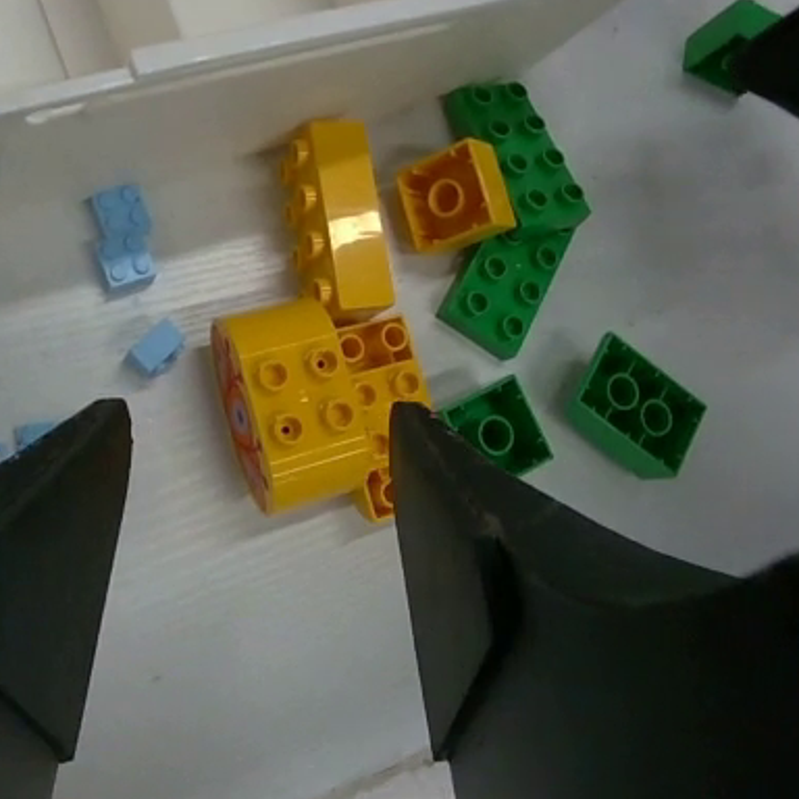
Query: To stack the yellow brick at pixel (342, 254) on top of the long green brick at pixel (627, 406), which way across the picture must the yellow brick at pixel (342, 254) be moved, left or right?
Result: right
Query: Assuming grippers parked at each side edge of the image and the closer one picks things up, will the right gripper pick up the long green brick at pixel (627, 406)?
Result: yes
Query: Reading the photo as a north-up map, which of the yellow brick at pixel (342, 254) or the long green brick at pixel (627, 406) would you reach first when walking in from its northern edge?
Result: the yellow brick
